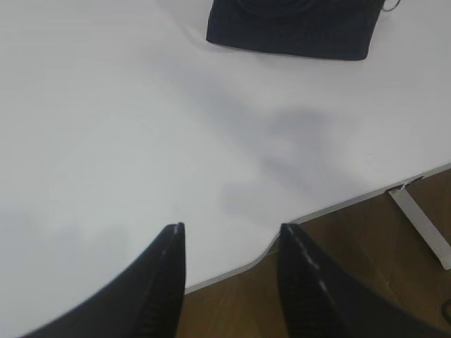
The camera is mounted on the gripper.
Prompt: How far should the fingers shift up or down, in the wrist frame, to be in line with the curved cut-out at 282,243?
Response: Up: 11 millimeters.

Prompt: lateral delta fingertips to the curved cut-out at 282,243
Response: Right: 15 millimeters.

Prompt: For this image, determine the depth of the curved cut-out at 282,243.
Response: Roughly 109 millimeters.

